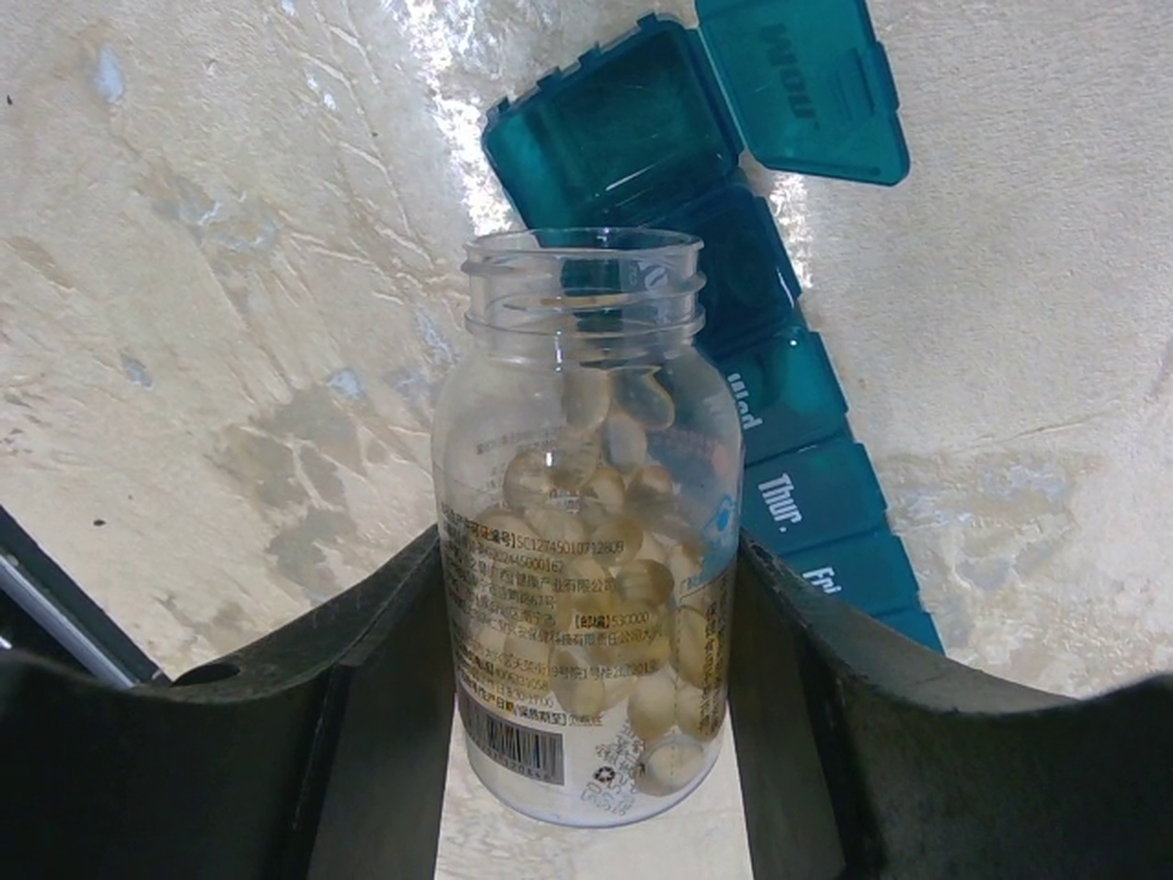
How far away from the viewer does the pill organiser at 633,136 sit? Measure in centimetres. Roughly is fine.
12 cm
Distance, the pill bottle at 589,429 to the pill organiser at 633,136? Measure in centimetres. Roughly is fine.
6 cm
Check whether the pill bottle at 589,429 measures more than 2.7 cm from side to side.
yes
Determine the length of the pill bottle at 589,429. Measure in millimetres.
93 mm
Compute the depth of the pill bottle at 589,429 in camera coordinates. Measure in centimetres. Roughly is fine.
10 cm
